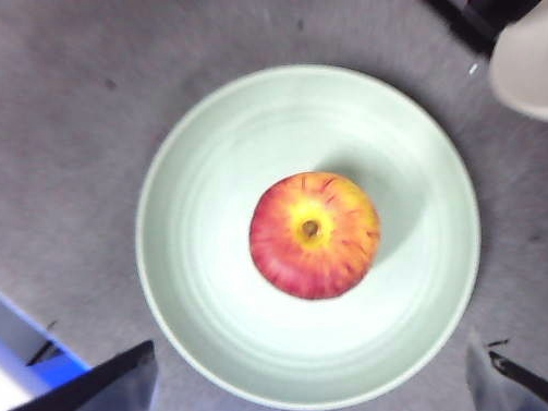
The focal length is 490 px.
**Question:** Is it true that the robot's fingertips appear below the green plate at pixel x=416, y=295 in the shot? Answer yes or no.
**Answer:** yes

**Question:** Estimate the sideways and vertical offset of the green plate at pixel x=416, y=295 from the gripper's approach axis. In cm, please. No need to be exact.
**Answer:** 6 centimetres to the right, 6 centimetres down

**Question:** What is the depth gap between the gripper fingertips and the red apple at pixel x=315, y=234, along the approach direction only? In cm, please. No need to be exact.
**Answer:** 11 centimetres

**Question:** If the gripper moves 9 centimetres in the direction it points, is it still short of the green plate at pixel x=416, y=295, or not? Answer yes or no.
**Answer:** yes

